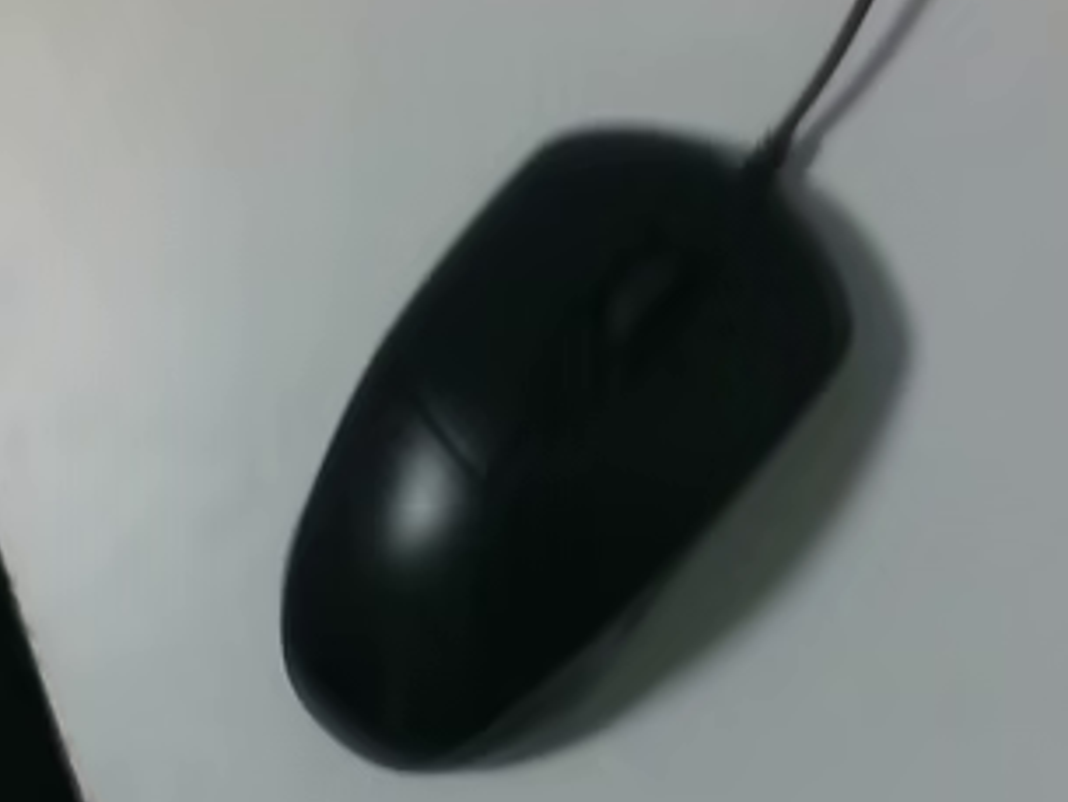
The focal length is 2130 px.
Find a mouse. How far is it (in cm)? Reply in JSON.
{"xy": [558, 439], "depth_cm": 31.3}
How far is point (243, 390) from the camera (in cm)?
36.4
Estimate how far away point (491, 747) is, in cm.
35.3
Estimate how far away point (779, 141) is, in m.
0.337
